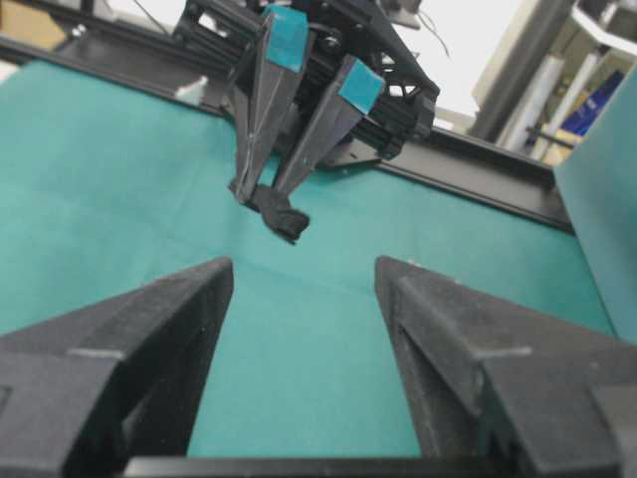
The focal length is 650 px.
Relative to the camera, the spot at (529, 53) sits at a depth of 251.0 centimeters.
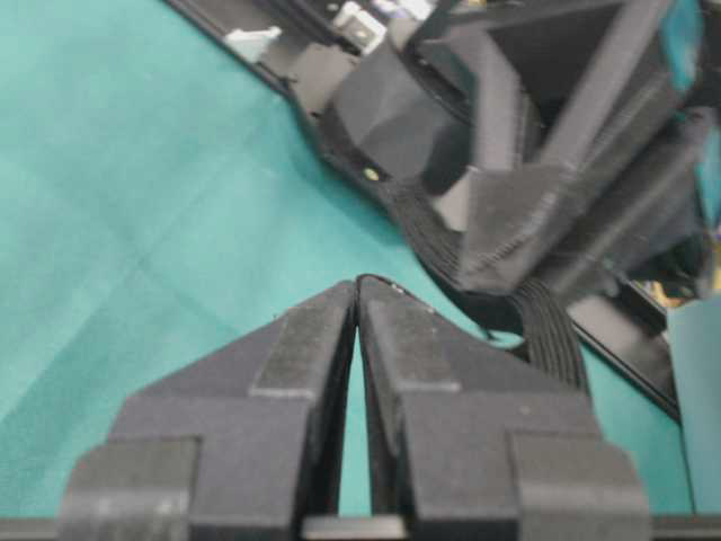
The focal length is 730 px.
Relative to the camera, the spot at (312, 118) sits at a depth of 57.8 centimeters.
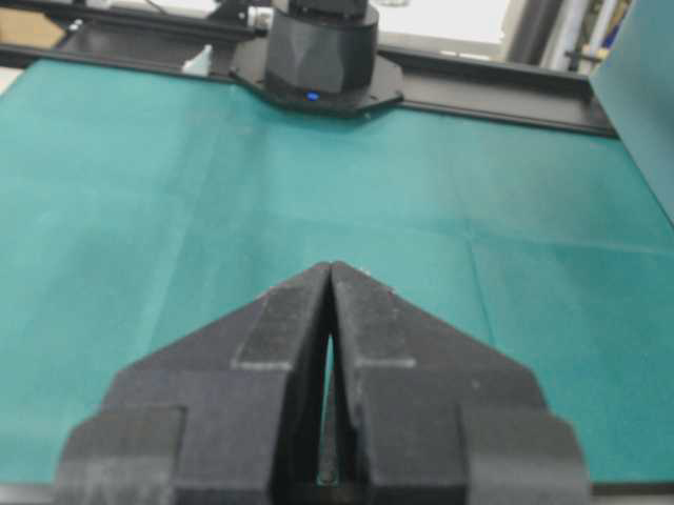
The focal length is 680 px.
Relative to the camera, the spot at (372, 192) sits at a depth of 65.8 centimeters.
